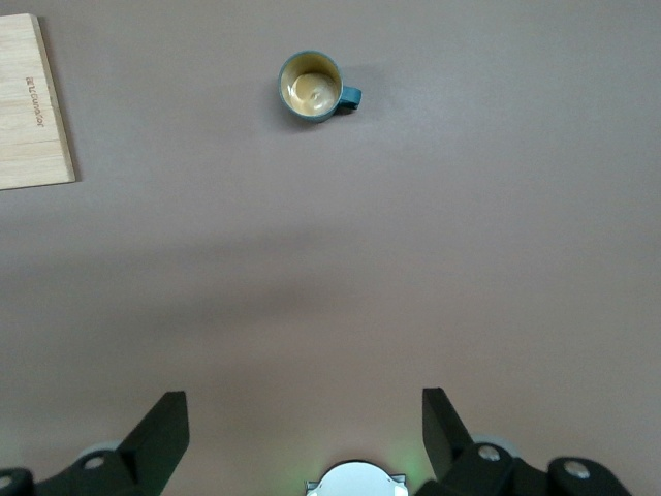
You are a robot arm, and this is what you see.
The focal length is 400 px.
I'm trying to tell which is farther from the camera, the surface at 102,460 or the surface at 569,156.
the surface at 569,156
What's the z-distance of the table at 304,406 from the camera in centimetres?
71.0 centimeters
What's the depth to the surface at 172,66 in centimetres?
59.3 centimeters
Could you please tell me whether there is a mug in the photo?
Yes, there is.
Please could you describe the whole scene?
The photo looks down on a plain greyish surface with a small blue cup, pale inside, near the top. Part of a light wooden board with writing on it enters at the upper left. Two black gripper fingers and a rounded white part appear along the bottom edge.
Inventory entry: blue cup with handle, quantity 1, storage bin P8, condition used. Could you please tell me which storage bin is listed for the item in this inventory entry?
The listed storage bin is P8.
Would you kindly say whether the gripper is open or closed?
The gripper is open, with its two black fingers spread well apart.
